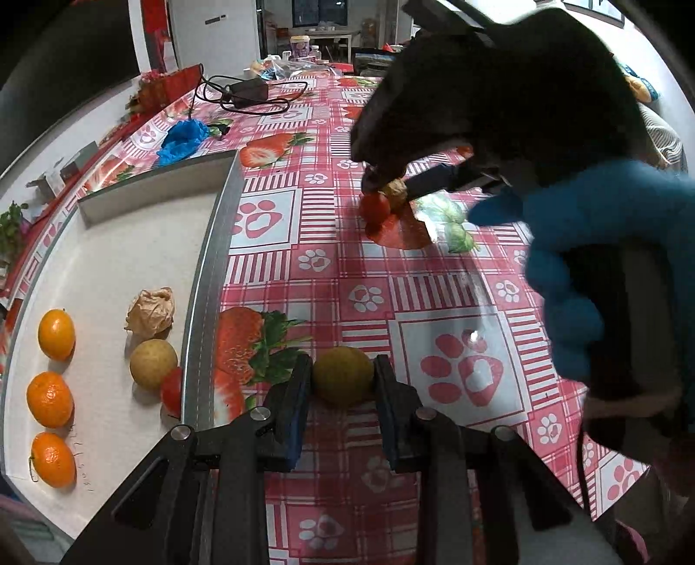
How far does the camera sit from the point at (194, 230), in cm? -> about 17.9 cm
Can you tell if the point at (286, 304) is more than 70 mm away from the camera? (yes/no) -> yes
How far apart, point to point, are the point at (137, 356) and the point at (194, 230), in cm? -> about 11.4 cm
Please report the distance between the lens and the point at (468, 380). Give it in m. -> about 0.123 m
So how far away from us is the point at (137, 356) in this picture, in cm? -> about 9.9 cm
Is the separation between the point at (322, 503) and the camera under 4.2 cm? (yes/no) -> no
